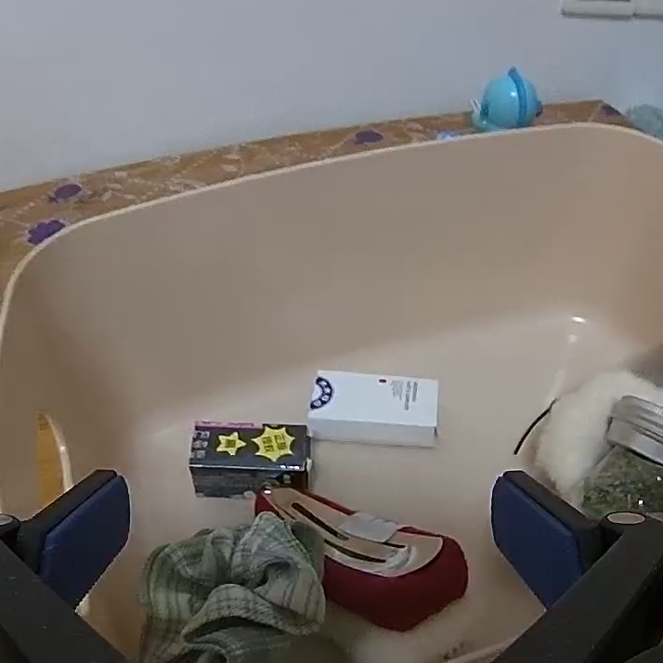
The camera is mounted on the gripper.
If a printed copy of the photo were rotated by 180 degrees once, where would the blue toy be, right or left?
left
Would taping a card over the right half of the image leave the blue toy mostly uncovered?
no
